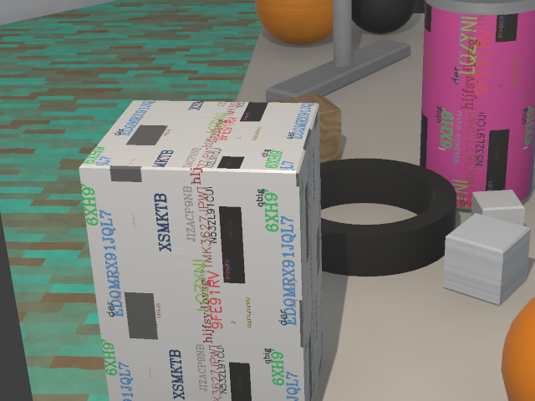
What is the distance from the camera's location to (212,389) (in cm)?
36.7

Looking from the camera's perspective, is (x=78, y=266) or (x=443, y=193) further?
(x=78, y=266)

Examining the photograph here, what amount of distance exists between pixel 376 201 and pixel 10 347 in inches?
27.98

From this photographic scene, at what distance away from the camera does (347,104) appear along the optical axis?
73.1 cm

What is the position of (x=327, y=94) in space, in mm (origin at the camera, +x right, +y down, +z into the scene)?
(46, -82, 754)

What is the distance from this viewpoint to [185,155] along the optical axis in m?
0.34

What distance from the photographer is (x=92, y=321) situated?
1.79 meters

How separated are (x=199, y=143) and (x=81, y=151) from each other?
2254mm

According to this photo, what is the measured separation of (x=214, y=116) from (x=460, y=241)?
15.6 cm

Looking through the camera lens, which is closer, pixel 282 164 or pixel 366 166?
pixel 282 164

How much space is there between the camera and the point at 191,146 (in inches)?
13.64

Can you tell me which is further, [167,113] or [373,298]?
[373,298]

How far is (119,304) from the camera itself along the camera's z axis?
0.36 meters

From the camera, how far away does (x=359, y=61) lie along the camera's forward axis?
2.587 feet

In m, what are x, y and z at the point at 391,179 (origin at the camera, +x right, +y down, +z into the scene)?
(0.072, -0.012, 0.564)

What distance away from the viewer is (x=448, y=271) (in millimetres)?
477

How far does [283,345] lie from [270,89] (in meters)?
0.41
